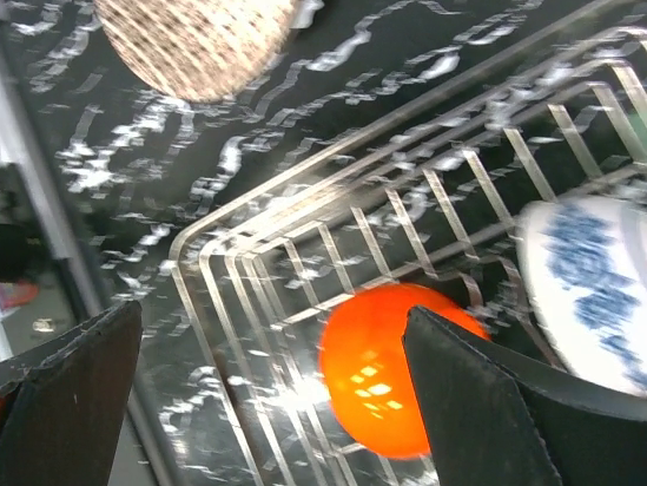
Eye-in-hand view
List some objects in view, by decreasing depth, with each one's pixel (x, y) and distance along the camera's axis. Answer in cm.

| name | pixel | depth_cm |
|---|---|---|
| orange bowl | [363, 363] | 26.7 |
| white and blue bowl | [583, 260] | 21.7 |

